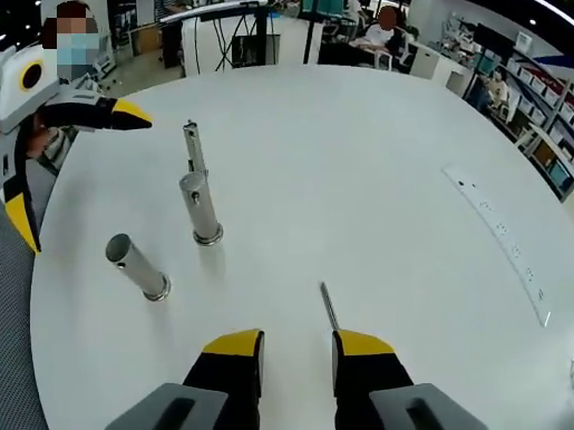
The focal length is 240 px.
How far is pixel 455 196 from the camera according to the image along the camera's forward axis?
0.266m

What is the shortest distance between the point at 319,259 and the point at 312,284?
24mm

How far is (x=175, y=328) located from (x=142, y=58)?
17.336 feet

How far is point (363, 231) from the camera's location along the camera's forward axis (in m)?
0.215

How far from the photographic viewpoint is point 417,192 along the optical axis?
260 mm

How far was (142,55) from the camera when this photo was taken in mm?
3325

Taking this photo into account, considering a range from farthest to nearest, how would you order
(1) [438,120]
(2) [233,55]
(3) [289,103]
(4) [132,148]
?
1. (2) [233,55]
2. (1) [438,120]
3. (3) [289,103]
4. (4) [132,148]

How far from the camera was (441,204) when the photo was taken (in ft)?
0.826

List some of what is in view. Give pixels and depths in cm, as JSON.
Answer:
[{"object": "cotter pin", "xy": [329, 306], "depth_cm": 16.8}]

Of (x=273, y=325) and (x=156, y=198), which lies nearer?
(x=273, y=325)

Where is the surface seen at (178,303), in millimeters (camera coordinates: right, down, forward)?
(-83, 67, 158)

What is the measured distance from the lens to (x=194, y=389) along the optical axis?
0.056m

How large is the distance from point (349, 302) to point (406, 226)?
108mm

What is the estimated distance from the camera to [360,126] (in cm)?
34.1

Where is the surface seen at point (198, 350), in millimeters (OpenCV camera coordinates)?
(-63, 95, 139)

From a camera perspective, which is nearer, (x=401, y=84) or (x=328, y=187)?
(x=328, y=187)

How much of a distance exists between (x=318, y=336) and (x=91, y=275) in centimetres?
20.8

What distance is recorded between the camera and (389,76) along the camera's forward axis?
1.922 ft
